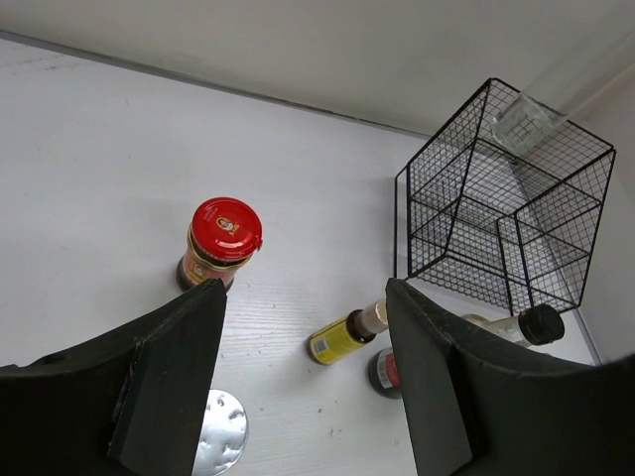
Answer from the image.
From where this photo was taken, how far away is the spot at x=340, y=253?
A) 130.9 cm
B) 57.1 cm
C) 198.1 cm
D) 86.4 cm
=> B) 57.1 cm
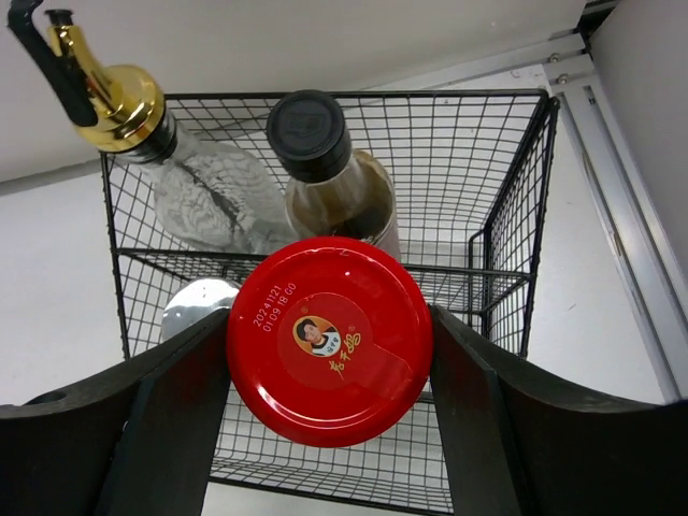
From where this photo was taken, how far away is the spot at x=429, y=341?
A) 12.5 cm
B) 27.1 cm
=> A) 12.5 cm
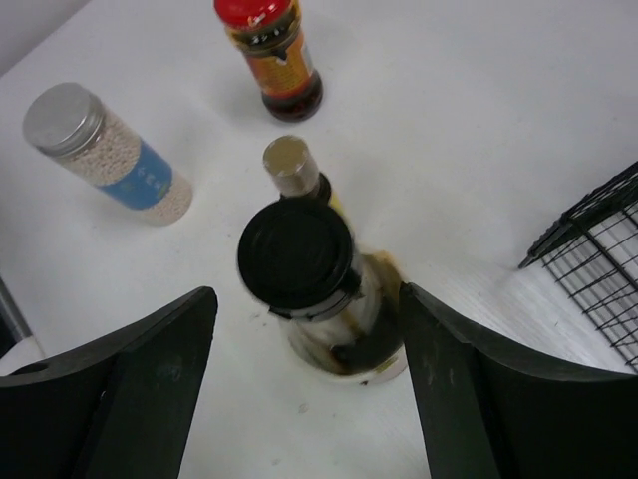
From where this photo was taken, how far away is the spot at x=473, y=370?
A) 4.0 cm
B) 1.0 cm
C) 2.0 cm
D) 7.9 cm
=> D) 7.9 cm
